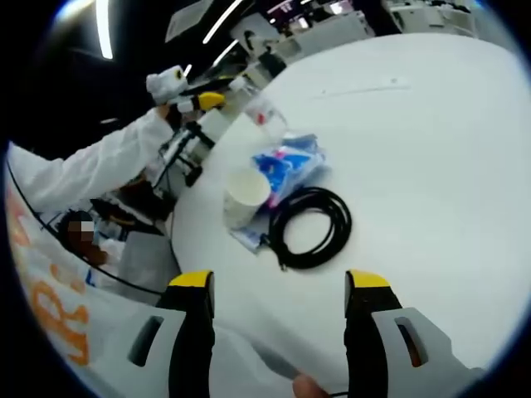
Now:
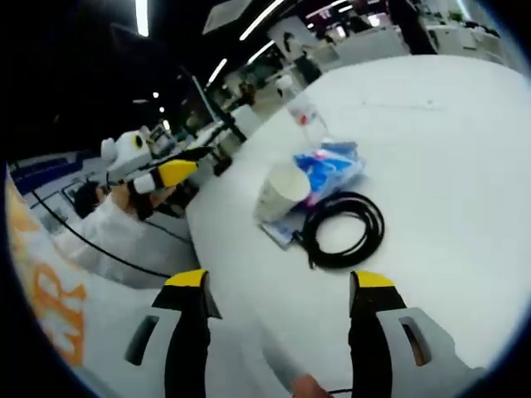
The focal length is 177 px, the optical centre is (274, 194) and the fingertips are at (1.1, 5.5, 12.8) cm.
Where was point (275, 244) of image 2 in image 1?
[246, 249]
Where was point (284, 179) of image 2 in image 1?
[241, 186]
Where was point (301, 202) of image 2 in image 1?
[263, 205]
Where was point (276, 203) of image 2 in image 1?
[237, 211]
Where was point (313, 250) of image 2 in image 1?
[282, 252]
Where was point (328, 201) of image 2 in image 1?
[292, 199]
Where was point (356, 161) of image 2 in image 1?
[315, 154]
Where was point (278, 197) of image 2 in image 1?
[237, 205]
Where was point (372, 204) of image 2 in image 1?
[336, 196]
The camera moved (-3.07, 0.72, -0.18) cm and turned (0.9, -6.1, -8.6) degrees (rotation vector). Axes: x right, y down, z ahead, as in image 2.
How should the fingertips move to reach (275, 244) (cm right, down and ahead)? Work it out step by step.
In image 1: (246, 249)
Lens distortion: too large to triangulate
Depth ≈ 28.2 cm
Right of the camera ≈ 0.2 cm
Down from the camera ≈ 8.2 cm
From the fingertips = (right, down, depth) - fingertips = (0.2, 8.2, 28.2) - (1.1, 5.5, 12.8) = (-0.9, 2.7, 15.4) cm
Between the fingers? no
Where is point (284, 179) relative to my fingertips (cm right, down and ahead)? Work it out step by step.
In image 1: (241, 186)
Lens distortion: small
Corrected for the turn = (241, 186) rotated by (-0.9, 6.1, 8.6) degrees = (261, 185)
Disparity in x = 261 - 284 = -23 px
Pixels from centre = 261 - 274 = -13 px
Depth = (focal length · move right - pixels from centre · move ahead) / disparity = (177 · (-3.07) - (-13) · (-0.18)) / (-23) = (-543.39 - 2.34) / (-23) = -545.73 / (-23) = 23.7 cm
Right of the camera = (x - centre x) · depth / focal length = (284 - 274) · 23.7 / 177 = 1.3 cm
Down from the camera = (y - centre y) · depth / focal length = (179 - 194) · 23.7 / 177 = -2.0 cm
From the fingertips = (right, down, depth) - fingertips = (1.3, -2.0, 23.7) - (1.1, 5.5, 12.8) = (0.2, -7.5, 10.9) cm
Between the fingers? no
